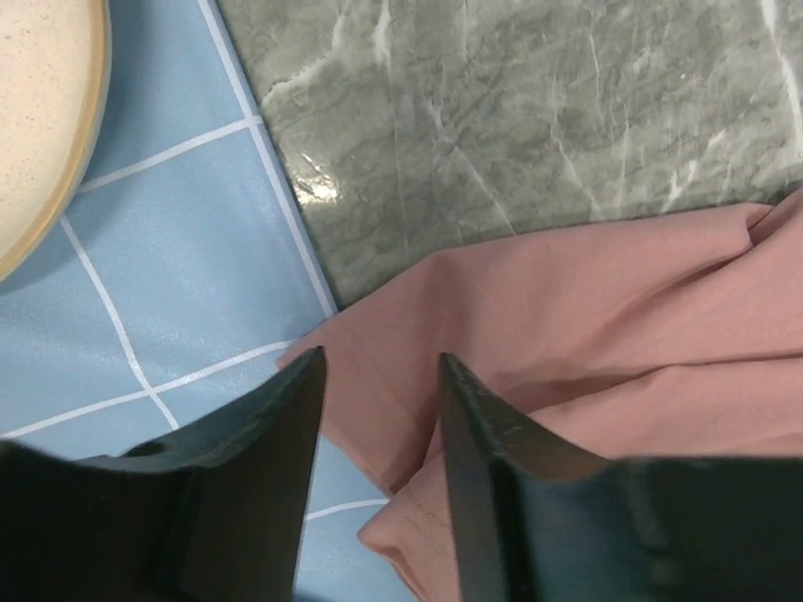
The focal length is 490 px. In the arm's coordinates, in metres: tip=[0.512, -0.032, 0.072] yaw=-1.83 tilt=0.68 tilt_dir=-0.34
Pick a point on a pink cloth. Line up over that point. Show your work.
Pink cloth: at (648, 335)
Spot straight below the gripper: (377, 328)
Error right in the picture ≈ 0.113 m
Error up in the picture ≈ -0.005 m
Picture right, in the arm's axes = (cos(yaw), sin(yaw)) = (cos(-1.83), sin(-1.83)) = (-0.256, -0.967)
Picture up, in the arm's axes = (-sin(yaw), cos(yaw)) = (0.967, -0.256)
Move = error right * picture right + error up * picture up = 0.113 * (-0.256, -0.967) + (-0.005) * (0.967, -0.256) = (-0.034, -0.108) m
Goal = tip + move = (0.512, -0.032) + (-0.034, -0.108) = (0.478, -0.140) m
Length of the move = sqrt((-0.034)^2 + (-0.108)^2) = 0.113 m
Already lined up (within 0.02 m)? 0.113 >= 0.02, so no
